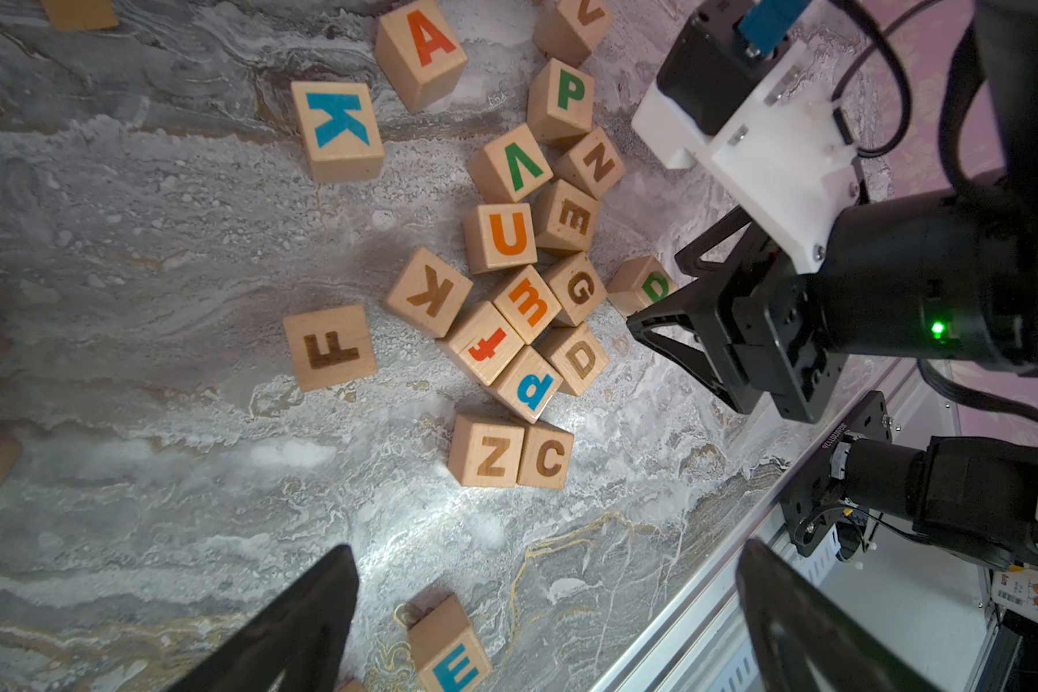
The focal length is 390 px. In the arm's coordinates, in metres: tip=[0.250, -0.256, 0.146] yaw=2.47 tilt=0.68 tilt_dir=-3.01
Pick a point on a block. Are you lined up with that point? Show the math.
Block: at (428, 294)
Where the gripper would land if lowered straight down: (430, 440)
Offset right in the image: about -0.007 m
Offset up in the image: about 0.071 m
Image right, in the arm's axes = (cos(yaw), sin(yaw)) = (cos(2.47), sin(2.47)) = (-0.783, 0.622)
Image up, in the arm's axes = (-sin(yaw), cos(yaw)) = (-0.622, -0.783)
Move = offset right * image right + offset up * image up = -0.007 * (-0.783, 0.622) + 0.071 * (-0.622, -0.783) = (-0.039, -0.060) m
Target = tip + move = (0.250, -0.256) + (-0.039, -0.060) = (0.211, -0.316) m
Distance to move = sqrt((-0.039)^2 + (-0.060)^2) = 0.072 m
Lined up (within 0.02 m)? 0.072 >= 0.02, so no
